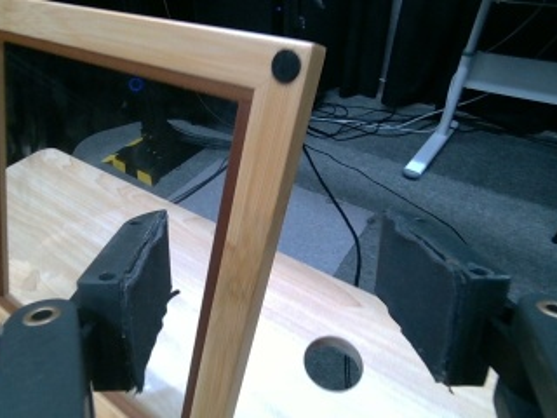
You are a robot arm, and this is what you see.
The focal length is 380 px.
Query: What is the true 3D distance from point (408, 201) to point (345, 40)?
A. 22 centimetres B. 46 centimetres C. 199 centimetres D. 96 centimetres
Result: D. 96 centimetres
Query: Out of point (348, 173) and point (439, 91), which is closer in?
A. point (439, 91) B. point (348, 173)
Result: B. point (348, 173)
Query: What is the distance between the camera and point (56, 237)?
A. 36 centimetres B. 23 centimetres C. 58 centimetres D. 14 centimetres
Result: B. 23 centimetres
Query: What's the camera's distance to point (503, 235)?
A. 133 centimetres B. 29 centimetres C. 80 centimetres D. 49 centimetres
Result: A. 133 centimetres
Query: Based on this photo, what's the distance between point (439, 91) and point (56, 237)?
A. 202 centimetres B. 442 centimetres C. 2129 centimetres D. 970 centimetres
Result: A. 202 centimetres
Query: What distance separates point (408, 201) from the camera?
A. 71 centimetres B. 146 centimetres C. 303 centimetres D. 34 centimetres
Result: B. 146 centimetres
